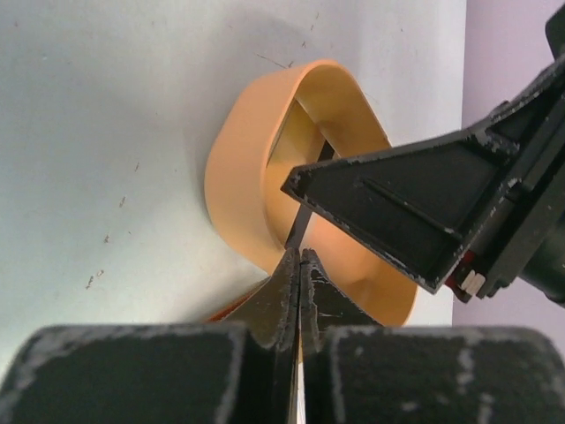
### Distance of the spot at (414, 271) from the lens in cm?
About 14.8 centimeters.

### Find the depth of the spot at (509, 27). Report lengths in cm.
About 51.5 centimeters.

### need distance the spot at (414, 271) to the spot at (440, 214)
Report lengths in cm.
About 2.6 centimeters.

